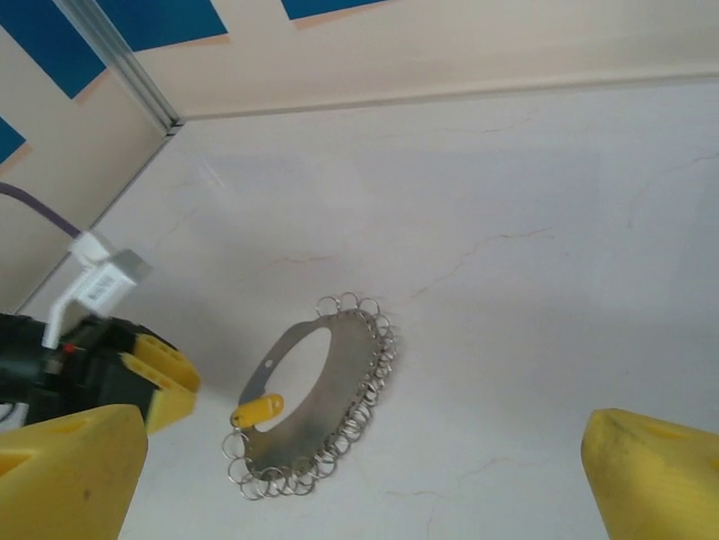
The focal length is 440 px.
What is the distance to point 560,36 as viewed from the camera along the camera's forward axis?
519 millimetres

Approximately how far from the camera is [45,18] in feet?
2.388

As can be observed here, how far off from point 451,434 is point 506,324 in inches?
4.14

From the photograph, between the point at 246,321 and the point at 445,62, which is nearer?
the point at 246,321

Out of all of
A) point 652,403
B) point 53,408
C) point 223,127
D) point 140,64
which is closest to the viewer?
point 53,408

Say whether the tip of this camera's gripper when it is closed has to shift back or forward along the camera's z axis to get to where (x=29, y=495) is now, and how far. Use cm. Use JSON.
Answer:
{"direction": "back", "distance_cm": 3.0}

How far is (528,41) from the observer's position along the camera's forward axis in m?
0.537

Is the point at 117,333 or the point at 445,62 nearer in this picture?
the point at 117,333

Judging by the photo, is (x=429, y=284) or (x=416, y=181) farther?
(x=416, y=181)

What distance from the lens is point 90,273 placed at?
0.293 meters

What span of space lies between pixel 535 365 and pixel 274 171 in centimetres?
45.3

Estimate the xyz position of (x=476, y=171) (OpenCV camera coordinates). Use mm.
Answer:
(136, -112, 503)

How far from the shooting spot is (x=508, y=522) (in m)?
0.292

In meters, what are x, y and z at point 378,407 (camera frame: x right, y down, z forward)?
(0.018, 0.116, 0.373)

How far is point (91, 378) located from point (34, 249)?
1.988 feet

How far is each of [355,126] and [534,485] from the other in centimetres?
51.3

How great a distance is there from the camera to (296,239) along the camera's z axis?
21.20 inches

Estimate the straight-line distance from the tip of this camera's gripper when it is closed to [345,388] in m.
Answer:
0.309

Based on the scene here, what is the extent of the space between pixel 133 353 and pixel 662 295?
42.1 centimetres

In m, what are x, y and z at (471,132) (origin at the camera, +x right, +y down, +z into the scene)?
(0.142, -0.171, 0.548)

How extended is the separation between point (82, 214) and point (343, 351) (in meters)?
0.662

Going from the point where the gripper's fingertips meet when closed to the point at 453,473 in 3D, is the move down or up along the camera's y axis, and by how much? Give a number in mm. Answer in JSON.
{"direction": "down", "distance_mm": 115}

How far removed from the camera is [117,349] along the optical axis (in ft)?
1.111

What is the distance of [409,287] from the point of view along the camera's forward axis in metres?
0.437

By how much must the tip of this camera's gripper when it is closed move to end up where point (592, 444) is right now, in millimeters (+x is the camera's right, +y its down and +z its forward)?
(47, 3, -3)

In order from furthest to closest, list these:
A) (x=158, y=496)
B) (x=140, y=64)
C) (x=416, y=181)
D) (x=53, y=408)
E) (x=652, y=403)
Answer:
1. (x=140, y=64)
2. (x=416, y=181)
3. (x=158, y=496)
4. (x=652, y=403)
5. (x=53, y=408)

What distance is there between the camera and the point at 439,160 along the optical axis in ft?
1.762
